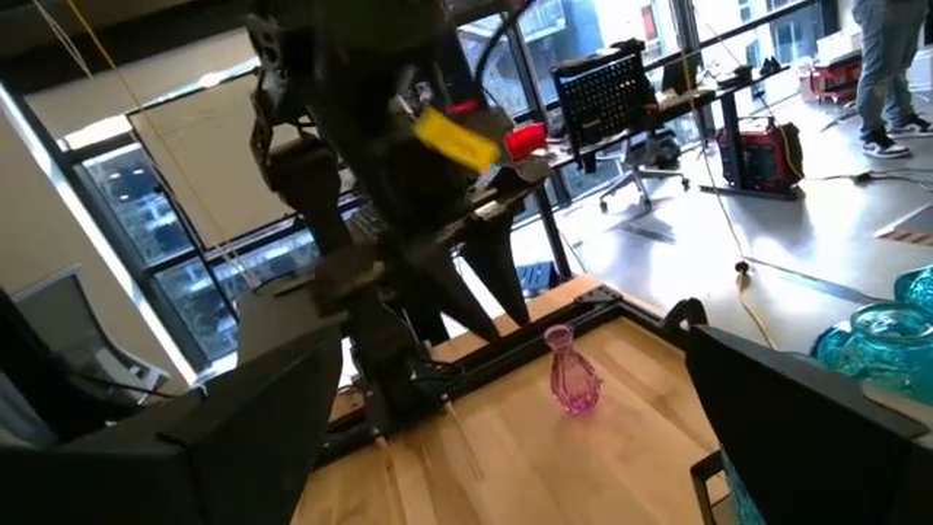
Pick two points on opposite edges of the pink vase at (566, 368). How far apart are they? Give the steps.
Real span ≈ 11.1 cm
Edges: (546, 331), (590, 410)
Span in the image = √((590 − 546)² + (410 − 331)²) = 90 px
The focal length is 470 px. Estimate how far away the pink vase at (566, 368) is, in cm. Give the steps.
Depth = focal length × real span / span in the image = 470 × 11.1 / 90 = 58.0 cm
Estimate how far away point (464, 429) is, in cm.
64.2
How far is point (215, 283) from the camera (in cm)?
324.9
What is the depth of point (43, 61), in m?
2.780
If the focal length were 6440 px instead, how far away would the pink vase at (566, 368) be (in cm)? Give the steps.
Depth = focal length × real span / span in the image = 6440 × 11.1 / 90 = 794.3 cm
